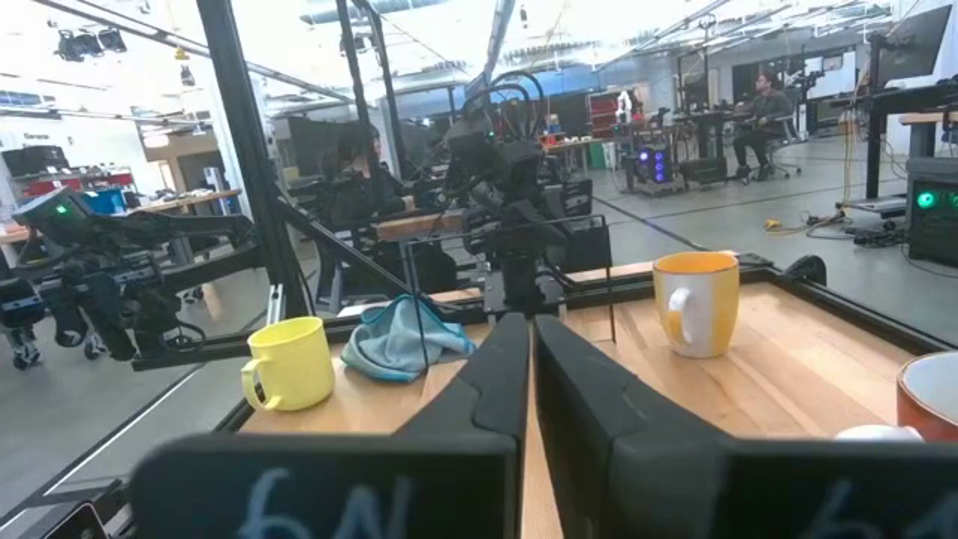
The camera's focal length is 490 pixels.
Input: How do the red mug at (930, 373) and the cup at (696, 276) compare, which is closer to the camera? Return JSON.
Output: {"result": "red mug"}
